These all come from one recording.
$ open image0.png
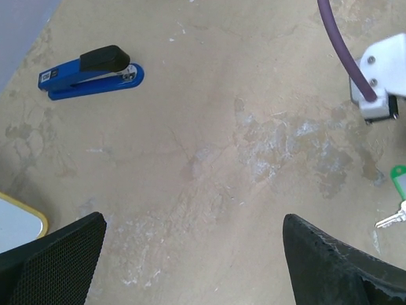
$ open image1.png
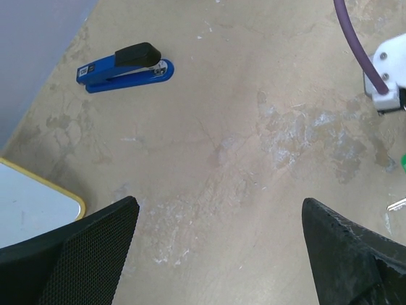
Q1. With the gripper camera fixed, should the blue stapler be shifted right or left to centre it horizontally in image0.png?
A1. Right

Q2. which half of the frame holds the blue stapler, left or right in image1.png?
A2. Left

